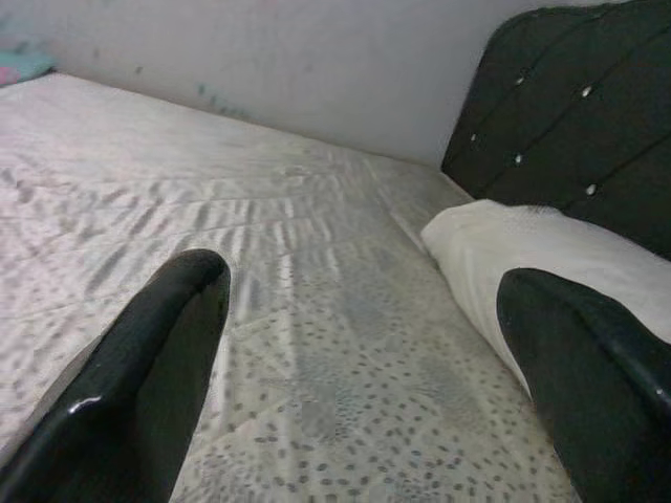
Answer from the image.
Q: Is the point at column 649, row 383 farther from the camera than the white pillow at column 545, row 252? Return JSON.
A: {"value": false}
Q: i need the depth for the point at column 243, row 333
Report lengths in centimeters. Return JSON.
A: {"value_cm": 43.4}
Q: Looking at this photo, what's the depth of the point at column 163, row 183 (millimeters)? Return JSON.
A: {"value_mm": 719}
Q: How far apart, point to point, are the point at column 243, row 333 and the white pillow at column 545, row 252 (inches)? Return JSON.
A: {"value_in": 14.9}
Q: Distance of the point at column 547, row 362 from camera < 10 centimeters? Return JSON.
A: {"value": true}
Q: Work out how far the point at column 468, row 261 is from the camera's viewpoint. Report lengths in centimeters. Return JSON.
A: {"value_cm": 62.5}
